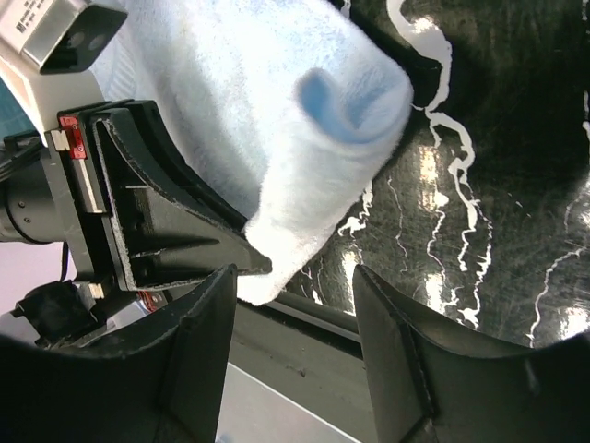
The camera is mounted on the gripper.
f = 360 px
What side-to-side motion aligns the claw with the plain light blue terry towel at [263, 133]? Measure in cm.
Left: 2.0 cm.
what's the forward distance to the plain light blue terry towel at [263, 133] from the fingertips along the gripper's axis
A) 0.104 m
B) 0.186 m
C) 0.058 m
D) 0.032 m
A) 0.104 m
